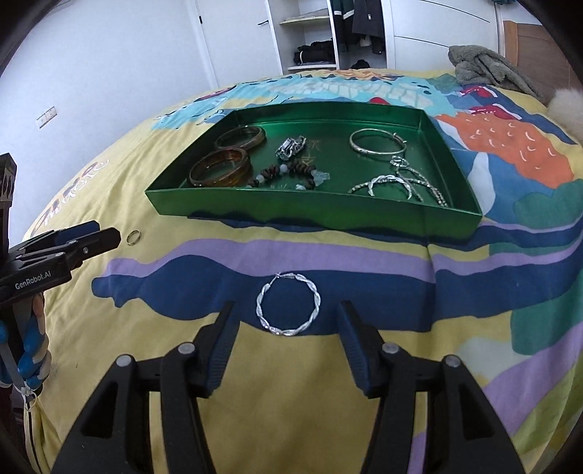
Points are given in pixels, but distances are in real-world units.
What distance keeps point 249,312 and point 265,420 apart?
0.068 meters

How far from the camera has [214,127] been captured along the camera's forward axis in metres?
0.282

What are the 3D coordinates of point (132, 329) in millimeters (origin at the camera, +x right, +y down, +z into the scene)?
(-122, 65, 134)

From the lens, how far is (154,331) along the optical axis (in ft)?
0.429

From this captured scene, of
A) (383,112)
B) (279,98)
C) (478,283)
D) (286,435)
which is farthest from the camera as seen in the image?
(279,98)

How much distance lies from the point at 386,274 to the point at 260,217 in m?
0.105

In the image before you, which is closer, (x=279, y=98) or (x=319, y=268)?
(x=319, y=268)

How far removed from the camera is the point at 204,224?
189 mm

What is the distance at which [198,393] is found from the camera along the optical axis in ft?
0.199

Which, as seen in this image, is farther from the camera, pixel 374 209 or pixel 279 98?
pixel 279 98

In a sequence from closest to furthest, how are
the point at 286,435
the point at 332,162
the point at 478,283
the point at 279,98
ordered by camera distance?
the point at 286,435
the point at 478,283
the point at 332,162
the point at 279,98

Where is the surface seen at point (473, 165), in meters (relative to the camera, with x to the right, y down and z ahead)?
(0.194, -0.084, 0.164)

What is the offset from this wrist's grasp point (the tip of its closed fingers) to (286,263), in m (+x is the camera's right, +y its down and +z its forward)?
(-0.002, -0.024, 0.022)

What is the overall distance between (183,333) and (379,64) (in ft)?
5.946

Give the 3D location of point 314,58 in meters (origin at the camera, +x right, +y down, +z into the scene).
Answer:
(0.179, -1.310, 1.148)

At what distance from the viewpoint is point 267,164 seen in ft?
0.769

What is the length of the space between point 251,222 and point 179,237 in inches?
2.70

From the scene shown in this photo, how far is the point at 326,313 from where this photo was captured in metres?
0.126

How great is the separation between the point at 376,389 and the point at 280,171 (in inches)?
7.96

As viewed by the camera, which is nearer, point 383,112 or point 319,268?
point 319,268

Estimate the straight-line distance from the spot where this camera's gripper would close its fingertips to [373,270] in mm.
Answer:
57

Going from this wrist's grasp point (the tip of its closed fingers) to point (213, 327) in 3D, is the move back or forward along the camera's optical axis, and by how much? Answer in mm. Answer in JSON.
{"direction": "back", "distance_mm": 39}

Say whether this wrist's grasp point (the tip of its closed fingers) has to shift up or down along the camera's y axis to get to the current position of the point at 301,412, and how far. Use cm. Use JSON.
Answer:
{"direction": "down", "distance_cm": 5.0}

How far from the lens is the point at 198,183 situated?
0.220 m

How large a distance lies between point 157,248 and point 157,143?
1.144ft

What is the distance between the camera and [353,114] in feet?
0.898

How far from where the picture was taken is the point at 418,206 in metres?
0.125
